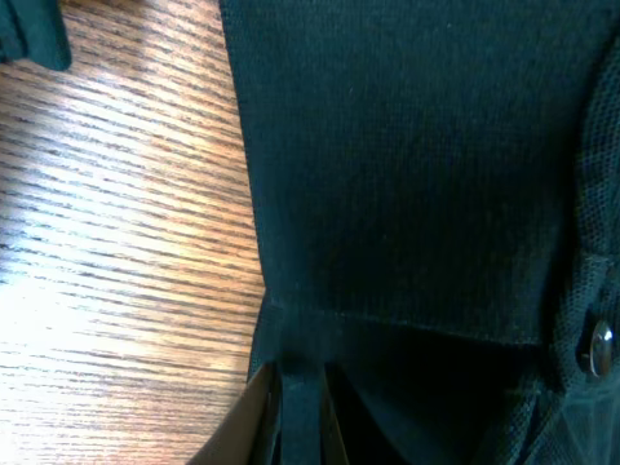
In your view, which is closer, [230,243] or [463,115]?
[463,115]

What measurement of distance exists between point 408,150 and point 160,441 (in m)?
0.100

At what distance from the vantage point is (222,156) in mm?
87

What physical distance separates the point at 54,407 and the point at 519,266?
0.361 feet

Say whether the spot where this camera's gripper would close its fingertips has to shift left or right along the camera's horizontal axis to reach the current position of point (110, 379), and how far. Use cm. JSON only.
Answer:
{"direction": "left", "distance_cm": 4.7}

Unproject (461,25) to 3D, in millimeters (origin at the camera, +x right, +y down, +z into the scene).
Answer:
(23, -32, 64)

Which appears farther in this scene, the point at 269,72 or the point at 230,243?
the point at 230,243

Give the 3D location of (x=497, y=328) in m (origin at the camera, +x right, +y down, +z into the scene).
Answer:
(0.035, 0.018, 0.078)

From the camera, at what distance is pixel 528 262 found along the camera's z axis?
0.074 m

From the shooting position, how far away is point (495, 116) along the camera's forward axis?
2.74 inches

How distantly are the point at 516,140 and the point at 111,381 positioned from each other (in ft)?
0.340

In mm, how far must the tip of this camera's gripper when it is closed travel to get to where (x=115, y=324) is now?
45

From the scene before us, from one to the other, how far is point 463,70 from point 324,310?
5.5 cm

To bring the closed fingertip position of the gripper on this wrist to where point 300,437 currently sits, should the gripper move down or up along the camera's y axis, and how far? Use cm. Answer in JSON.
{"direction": "down", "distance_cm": 1.9}

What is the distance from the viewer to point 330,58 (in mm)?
71

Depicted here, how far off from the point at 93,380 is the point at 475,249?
93 mm

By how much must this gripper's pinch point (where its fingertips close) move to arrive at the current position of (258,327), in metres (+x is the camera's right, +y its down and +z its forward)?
(-0.010, -0.011, 0.007)

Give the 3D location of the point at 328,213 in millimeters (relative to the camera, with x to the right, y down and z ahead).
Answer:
(4, -4, 84)

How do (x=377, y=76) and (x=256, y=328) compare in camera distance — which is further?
(x=256, y=328)

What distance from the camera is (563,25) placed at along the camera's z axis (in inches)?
2.41

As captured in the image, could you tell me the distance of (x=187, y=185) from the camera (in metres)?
0.088

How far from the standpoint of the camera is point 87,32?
0.073 m

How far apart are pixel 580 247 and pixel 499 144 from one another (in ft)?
0.073

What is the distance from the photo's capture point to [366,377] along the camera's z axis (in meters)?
0.096

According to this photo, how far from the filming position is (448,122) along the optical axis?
0.236 feet
